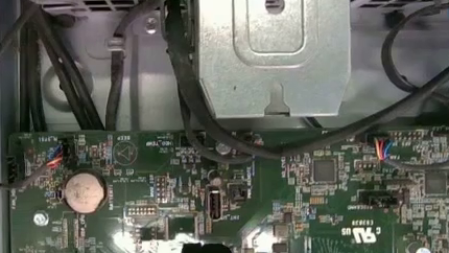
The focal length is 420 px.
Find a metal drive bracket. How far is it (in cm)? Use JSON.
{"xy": [275, 5], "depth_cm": 13.3}
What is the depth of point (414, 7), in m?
0.217
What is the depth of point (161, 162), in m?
0.213
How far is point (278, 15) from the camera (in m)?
0.131
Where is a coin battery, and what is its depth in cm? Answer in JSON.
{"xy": [81, 188], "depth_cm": 20.7}
